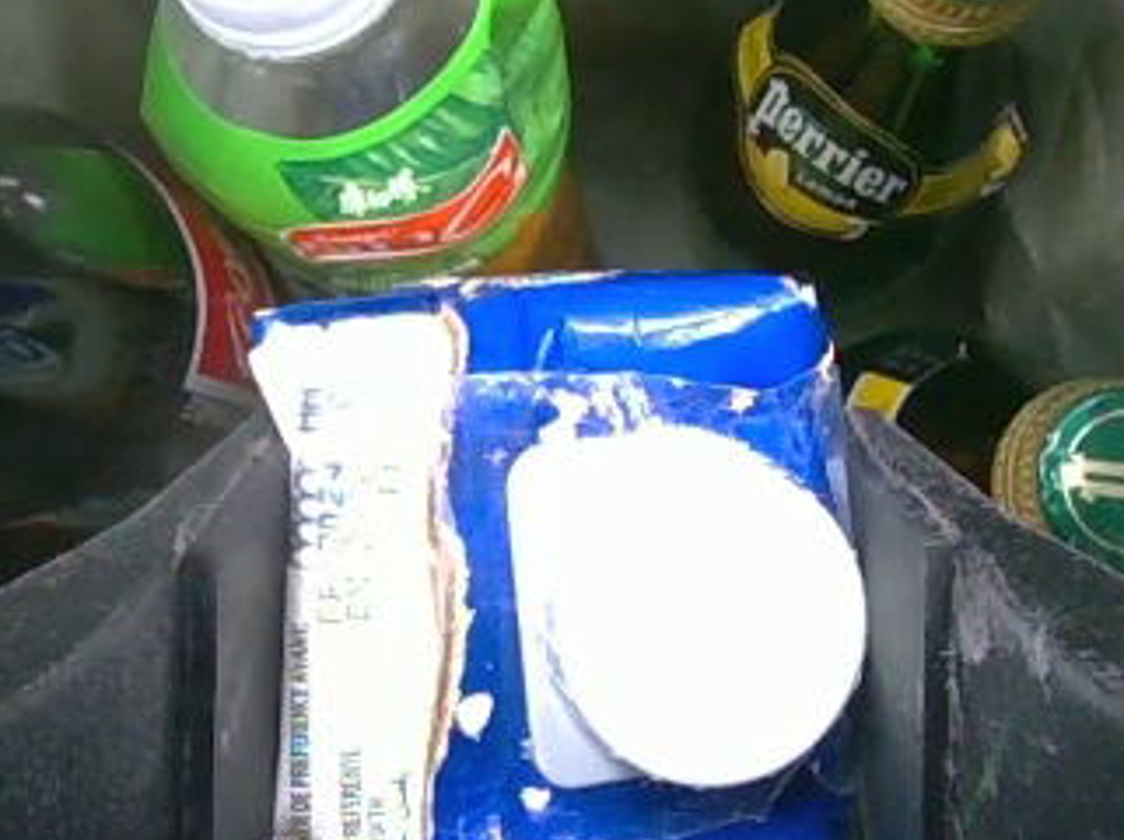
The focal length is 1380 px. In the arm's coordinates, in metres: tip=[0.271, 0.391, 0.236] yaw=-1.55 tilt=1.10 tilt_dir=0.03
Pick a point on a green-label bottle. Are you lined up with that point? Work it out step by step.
Green-label bottle: at (859, 120)
Spot straight below the gripper: (572, 433)
Gap right in the picture ≈ 0.048 m
Gap up in the picture ≈ 0.062 m
Picture right, in the arm's axes = (cos(yaw), sin(yaw)) = (cos(-1.55), sin(-1.55)) = (0.021, -1.000)
Picture up, in the arm's axes = (-sin(yaw), cos(yaw)) = (1.000, 0.021)
Move = gap right × picture right + gap up × picture up = 0.048 × (0.021, -1.000) + 0.062 × (1.000, 0.021) = (0.063, -0.047) m
New position = tip + move = (0.271, 0.391) + (0.063, -0.047) = (0.334, 0.344) m
Length of the move = √(0.063² + (-0.047)²) = 0.079 m
Lined up (within 0.02 m)? 0.079 ≥ 0.02, so no
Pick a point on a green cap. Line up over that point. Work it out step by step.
Green cap: at (1108, 463)
Spot straight below the gripper: (572, 433)
Gap right in the picture ≈ 0.069 m
Gap up in the picture ≈ -0.001 m
Picture right, in the arm's axes = (cos(yaw), sin(yaw)) = (cos(-1.55), sin(-1.55)) = (0.021, -1.000)
Picture up, in the arm's axes = (-sin(yaw), cos(yaw)) = (1.000, 0.021)
Move = gap right × picture right + gap up × picture up = 0.069 × (0.021, -1.000) + (-0.001) × (1.000, 0.021) = (0.000, -0.069) m
New position = tip + move = (0.271, 0.391) + (0.000, -0.069) = (0.271, 0.322) m
Length of the move = √(0.000² + (-0.069)²) = 0.069 m
Lined up before moving (within 0.02 m)? 0.069 ≥ 0.02, so no
